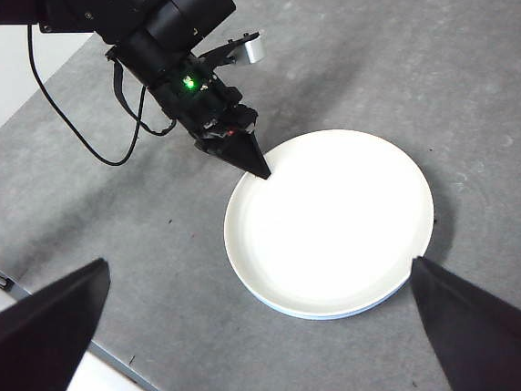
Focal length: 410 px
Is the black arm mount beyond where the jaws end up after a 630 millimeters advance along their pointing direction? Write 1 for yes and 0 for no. 0
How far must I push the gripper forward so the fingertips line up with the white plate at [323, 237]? 259 millimeters
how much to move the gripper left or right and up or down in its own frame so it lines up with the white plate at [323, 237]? 65 millimeters right, 140 millimeters down
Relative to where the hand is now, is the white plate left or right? right
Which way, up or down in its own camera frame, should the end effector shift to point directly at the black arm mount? up
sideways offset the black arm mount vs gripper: 89 millimeters left
